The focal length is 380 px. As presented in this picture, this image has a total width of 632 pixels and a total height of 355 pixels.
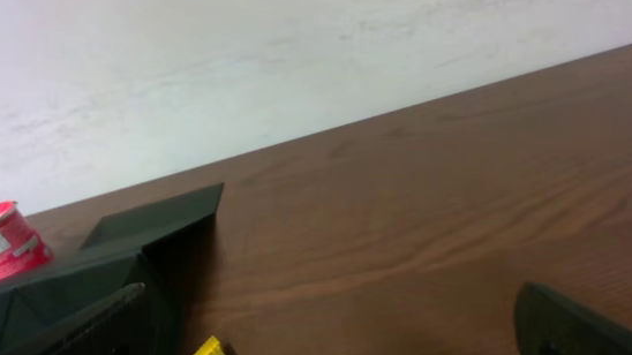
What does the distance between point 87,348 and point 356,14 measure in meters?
0.55

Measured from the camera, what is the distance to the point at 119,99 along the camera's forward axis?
0.61 metres

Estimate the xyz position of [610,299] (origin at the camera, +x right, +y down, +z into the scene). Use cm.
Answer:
(20.1, 8.3, 24.7)

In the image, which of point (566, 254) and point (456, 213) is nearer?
point (566, 254)

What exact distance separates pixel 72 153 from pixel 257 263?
46.6 centimetres

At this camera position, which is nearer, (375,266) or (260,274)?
(375,266)

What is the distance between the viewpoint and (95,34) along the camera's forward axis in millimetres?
559

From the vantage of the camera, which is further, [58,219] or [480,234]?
[58,219]

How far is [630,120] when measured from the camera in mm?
406

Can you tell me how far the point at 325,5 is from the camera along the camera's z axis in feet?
1.77

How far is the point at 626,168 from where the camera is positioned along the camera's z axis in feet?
1.13

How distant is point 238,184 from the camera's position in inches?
21.70

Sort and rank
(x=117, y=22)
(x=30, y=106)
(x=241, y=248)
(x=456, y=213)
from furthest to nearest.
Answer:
(x=30, y=106), (x=117, y=22), (x=241, y=248), (x=456, y=213)

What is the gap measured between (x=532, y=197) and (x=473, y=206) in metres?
0.06

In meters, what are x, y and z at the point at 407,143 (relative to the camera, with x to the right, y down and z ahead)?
(0.126, -0.047, 0.510)

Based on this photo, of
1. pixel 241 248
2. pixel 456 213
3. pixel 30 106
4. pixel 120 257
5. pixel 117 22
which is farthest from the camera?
pixel 30 106

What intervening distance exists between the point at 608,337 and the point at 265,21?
56.4cm

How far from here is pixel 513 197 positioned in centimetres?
35.8

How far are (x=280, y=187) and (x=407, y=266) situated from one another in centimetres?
23.2

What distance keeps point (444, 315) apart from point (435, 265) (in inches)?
2.01

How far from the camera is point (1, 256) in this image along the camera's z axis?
16.71 inches

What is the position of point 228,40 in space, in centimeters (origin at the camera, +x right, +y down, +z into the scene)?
(-13.0, -20.5, 56.3)

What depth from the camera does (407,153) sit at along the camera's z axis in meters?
0.49
